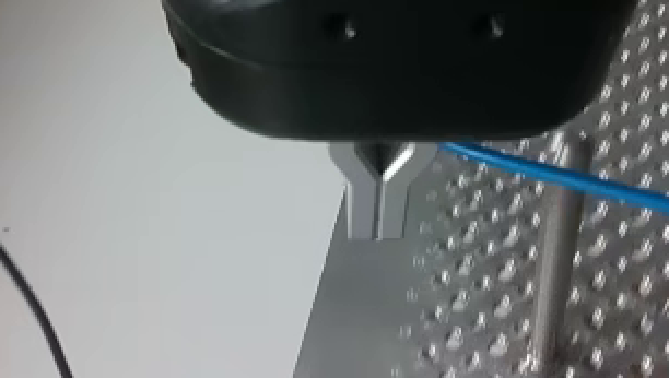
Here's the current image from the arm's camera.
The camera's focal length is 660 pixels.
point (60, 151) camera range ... 452 millimetres.
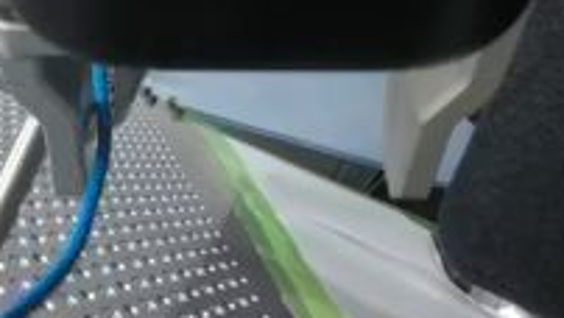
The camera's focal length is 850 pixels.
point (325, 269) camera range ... 566 millimetres.
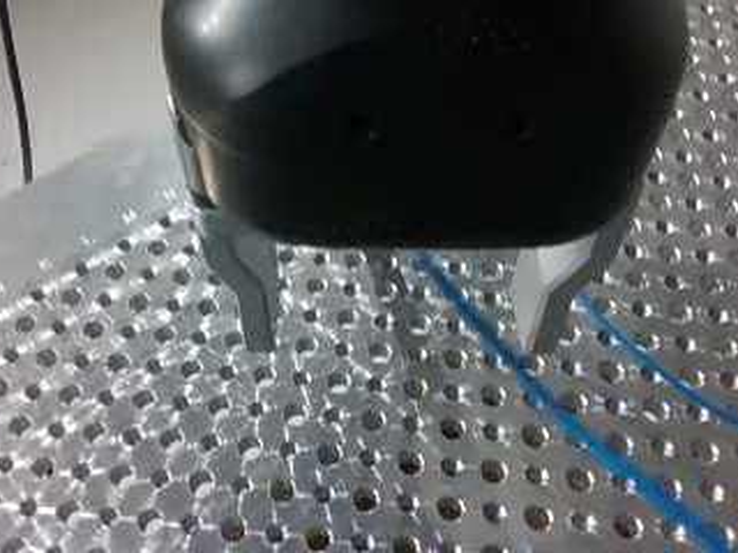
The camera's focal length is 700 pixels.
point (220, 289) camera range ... 286 millimetres.
